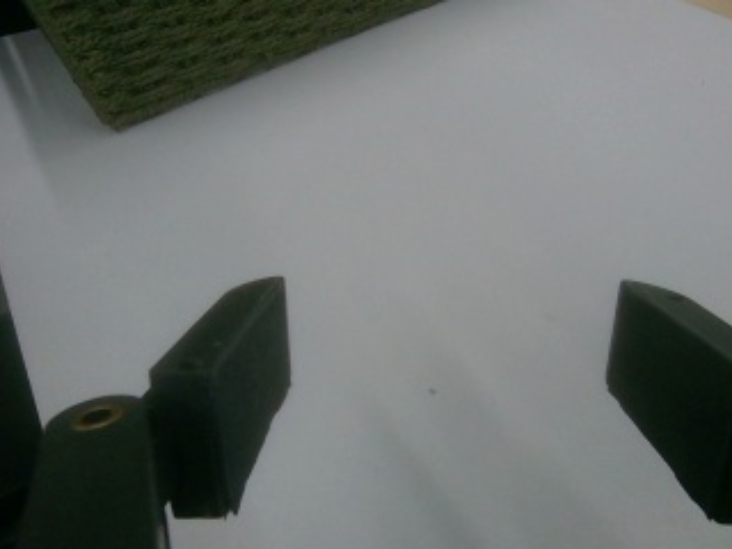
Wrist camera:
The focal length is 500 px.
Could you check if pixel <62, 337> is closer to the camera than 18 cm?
no

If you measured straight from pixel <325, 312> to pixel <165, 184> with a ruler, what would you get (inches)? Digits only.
5.3

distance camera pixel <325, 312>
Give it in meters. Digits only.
0.228

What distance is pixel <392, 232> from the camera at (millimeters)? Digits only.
254

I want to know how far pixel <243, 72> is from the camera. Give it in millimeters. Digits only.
347

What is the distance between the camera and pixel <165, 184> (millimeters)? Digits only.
292

